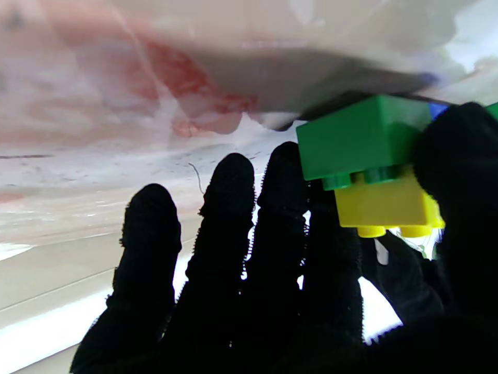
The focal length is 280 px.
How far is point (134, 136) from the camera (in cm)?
8.2
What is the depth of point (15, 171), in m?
0.090
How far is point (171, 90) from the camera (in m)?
0.062
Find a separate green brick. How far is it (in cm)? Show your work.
Location: (357, 141)
Edges: (359, 102), (373, 182)
Size in pixels = √((373 − 359)² + (182 − 102)²) = 81 px
Real size ≈ 2.3 cm
Depth = focal length × real size ÷ size in pixels = 280 × 2.3 ÷ 81 = 8.0 cm
